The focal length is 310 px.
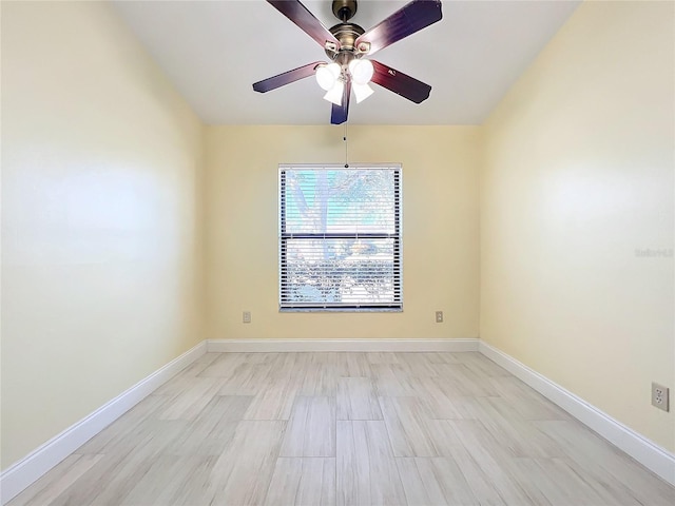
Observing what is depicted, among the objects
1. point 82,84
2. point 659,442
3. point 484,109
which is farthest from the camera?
point 484,109

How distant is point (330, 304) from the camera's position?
3.32 m

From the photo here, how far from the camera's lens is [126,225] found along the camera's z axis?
2.06 meters

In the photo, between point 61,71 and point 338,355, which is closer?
point 61,71

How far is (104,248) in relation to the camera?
187cm

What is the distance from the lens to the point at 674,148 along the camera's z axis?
4.58ft

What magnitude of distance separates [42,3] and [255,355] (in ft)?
9.32

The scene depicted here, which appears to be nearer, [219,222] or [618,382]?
[618,382]

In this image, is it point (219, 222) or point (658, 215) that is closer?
point (658, 215)

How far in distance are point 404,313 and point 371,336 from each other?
42 centimetres

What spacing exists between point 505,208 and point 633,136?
123 centimetres

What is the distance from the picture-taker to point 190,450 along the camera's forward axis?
5.24 ft

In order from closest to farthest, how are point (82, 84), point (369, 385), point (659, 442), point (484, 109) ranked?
1. point (659, 442)
2. point (82, 84)
3. point (369, 385)
4. point (484, 109)

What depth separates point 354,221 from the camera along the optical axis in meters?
3.33

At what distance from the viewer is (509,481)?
1.38 meters

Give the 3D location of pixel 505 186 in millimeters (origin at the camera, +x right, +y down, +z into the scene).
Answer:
(1518, -604, 2801)

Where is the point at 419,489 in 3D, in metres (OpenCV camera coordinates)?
(0.35, 1.01, 1.32)

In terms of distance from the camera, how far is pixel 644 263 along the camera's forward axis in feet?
4.98

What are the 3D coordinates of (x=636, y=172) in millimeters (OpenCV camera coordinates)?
(1513, -408, 1571)

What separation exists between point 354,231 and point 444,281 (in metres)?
1.09

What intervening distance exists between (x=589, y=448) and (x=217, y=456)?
1912 mm

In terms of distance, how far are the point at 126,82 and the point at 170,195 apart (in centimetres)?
86

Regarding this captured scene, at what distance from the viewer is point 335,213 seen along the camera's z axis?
3.32 meters
